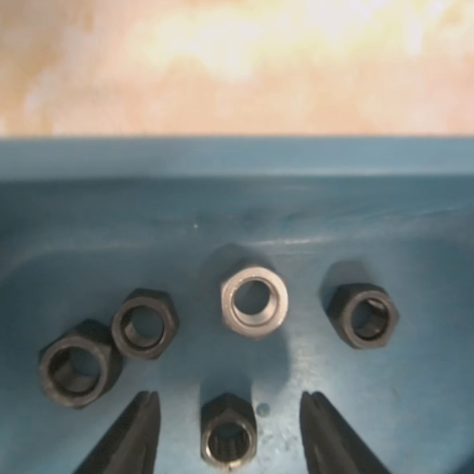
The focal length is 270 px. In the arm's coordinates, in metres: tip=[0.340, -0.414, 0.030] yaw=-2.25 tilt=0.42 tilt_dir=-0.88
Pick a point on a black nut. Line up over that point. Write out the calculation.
Black nut: pixel (228, 432)
Where the gripper would land: (219, 383)
Error right in the picture ~ 0.002 m
Error up in the picture ~ -0.017 m
Picture right, in the arm's axes = (cos(yaw), sin(yaw)) = (cos(-2.25), sin(-2.25)) = (-0.628, -0.778)
Picture up, in the arm's axes = (-sin(yaw), cos(yaw)) = (0.778, -0.628)
Move = error right * picture right + error up * picture up = 0.002 * (-0.628, -0.778) + (-0.017) * (0.778, -0.628) = (-0.014, 0.009) m
New position = tip + move = (0.340, -0.414) + (-0.014, 0.009) = (0.326, -0.405) m
Distance to move = sqrt((-0.014)**2 + 0.009**2) = 0.017 m
Lined up to begin with (within 0.02 m)? 0.017 < 0.02, so yes
